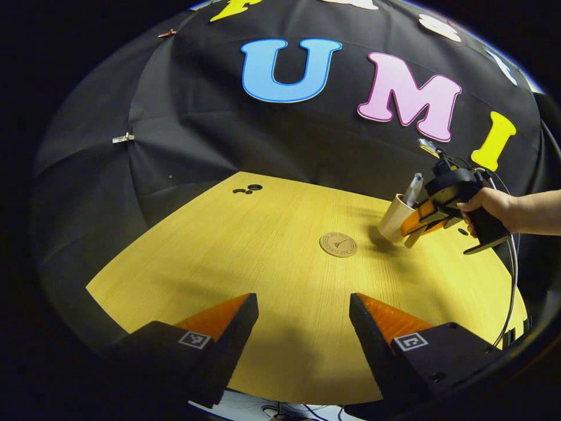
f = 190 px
Checking: how far is the cup at (394, 217) from the surface at (165, 115)? [millimeters] -> approx. 855 mm
Say how far the desk at (260, 263) is from the surface at (324, 235). [millimeters] -> approx. 183 mm
Along the viewing direction, how far away is the cup at (394, 217)? [millimeters] -> approx. 357 mm
Judging from the image, how far is the surface at (268, 215) from the surface at (335, 228)? [millimeters] -> approx. 183 mm
For this image, determine the depth of the surface at (165, 115). [millimeters] -> approx. 541 mm
